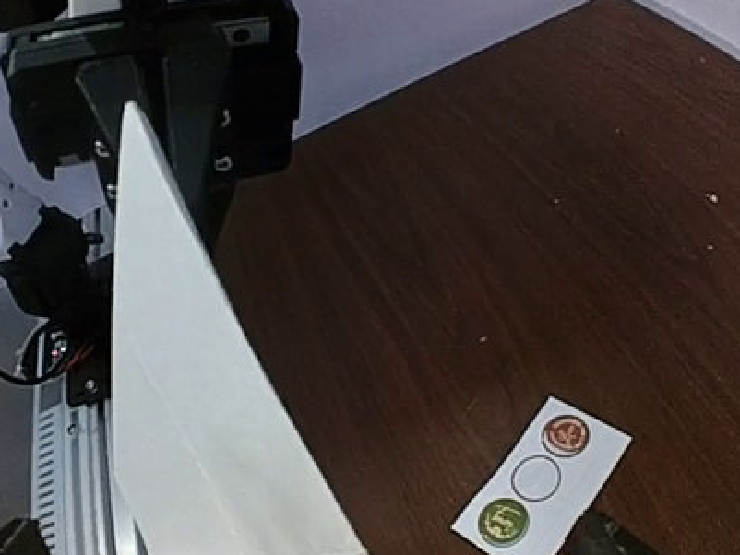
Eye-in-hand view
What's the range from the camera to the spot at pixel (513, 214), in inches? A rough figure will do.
22 inches.
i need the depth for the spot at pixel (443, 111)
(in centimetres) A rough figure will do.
67 centimetres.
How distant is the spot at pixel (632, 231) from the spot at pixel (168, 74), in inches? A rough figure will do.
17 inches.
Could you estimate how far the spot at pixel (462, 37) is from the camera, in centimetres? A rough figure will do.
77 centimetres.
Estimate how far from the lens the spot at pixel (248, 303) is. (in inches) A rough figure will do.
23 inches.
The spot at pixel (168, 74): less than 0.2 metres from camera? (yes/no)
Yes.
